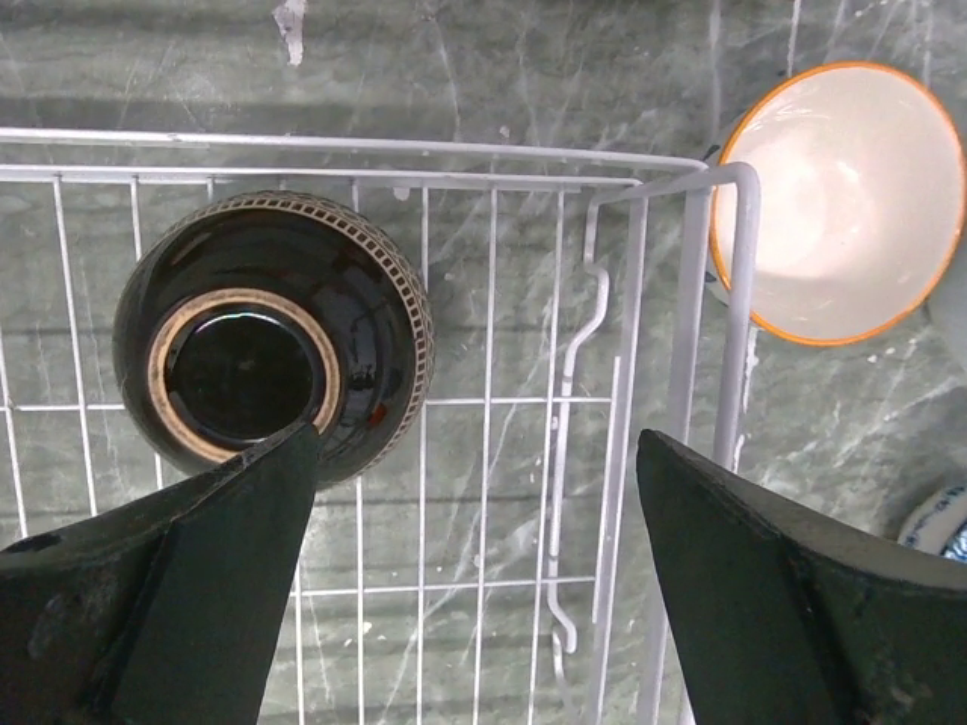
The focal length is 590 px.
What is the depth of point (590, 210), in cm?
27.7
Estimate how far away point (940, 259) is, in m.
0.247
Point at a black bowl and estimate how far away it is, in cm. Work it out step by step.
Pixel: (274, 313)
Edges: (115, 325), (430, 342)
Apparent size = sqrt((430 - 115)^2 + (342 - 325)^2) = 315 px
Physical size ≈ 9.4 cm
Distance from the camera = focal length * physical size / apparent size = 590 * 9.4 / 315 = 17.6 cm
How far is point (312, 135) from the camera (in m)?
0.257
